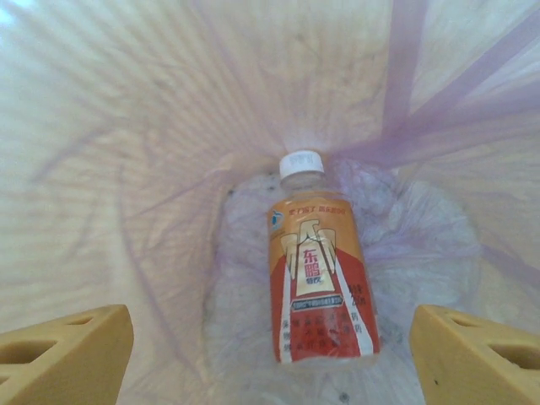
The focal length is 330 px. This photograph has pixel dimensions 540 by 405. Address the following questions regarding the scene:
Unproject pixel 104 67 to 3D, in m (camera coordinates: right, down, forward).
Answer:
(-0.044, -0.036, 0.089)

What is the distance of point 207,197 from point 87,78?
141 millimetres

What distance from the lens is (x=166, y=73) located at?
4.21 inches

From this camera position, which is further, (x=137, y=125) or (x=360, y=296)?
(x=360, y=296)

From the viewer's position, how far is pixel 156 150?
0.139 meters

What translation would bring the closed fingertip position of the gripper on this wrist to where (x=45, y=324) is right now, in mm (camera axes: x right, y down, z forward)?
(-54, -4, -15)

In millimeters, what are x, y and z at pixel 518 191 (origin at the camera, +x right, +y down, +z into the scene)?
(129, -4, 170)

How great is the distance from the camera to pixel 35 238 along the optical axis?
102mm

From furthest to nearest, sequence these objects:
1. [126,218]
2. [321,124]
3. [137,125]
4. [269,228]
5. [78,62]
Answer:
[269,228]
[321,124]
[126,218]
[137,125]
[78,62]

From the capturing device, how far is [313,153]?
0.228 m

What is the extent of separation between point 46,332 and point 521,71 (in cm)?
15.0

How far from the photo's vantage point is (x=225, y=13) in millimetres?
88

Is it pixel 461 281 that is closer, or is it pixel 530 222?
pixel 530 222

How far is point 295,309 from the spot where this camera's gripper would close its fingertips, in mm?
90

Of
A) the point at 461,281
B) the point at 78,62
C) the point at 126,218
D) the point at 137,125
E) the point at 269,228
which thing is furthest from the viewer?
the point at 461,281

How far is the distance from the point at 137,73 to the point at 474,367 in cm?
11.3

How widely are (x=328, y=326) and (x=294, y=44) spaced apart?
135mm

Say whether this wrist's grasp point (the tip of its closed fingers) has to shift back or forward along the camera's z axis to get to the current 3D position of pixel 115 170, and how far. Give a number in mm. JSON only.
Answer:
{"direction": "forward", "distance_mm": 31}

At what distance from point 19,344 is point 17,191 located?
0.138ft

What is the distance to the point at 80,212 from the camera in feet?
0.383

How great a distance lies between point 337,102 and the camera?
0.146 metres

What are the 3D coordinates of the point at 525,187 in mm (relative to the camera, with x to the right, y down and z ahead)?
(128, -6, 163)

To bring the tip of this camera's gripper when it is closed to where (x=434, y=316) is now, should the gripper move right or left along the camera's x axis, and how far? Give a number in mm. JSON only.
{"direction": "right", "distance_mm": 41}

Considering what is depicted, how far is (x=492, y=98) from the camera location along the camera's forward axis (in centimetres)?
12.1

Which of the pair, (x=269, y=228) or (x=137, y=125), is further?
(x=269, y=228)

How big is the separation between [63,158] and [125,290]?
0.071 m

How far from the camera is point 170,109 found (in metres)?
0.125
